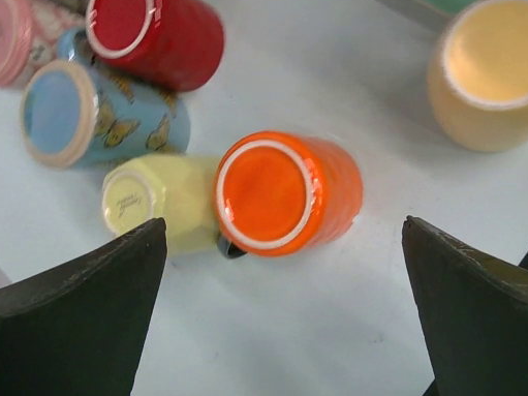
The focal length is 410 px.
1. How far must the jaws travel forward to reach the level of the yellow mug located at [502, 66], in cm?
8.0
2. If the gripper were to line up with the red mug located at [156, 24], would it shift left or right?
left
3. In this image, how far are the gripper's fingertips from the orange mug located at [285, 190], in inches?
4.1
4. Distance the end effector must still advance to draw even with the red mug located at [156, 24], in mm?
199
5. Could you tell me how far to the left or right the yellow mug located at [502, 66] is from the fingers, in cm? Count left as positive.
-10.4
